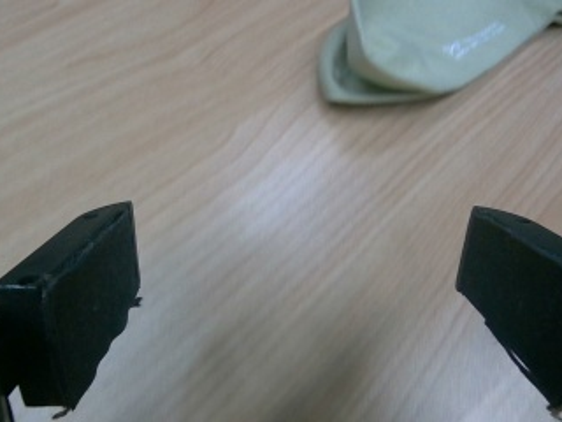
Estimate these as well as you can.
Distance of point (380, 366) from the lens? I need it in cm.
about 12.7 cm
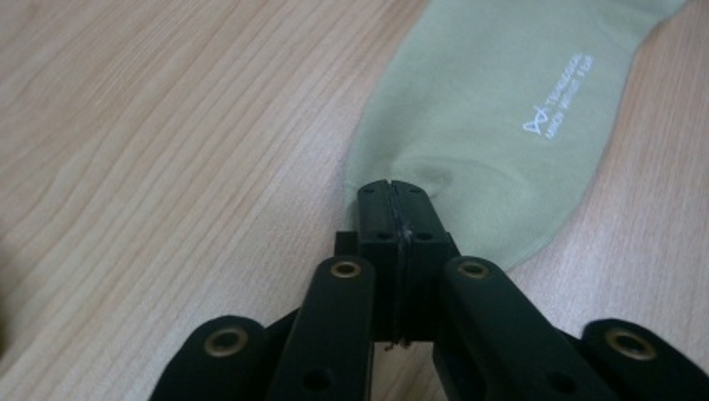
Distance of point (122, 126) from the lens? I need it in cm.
about 14.4 cm
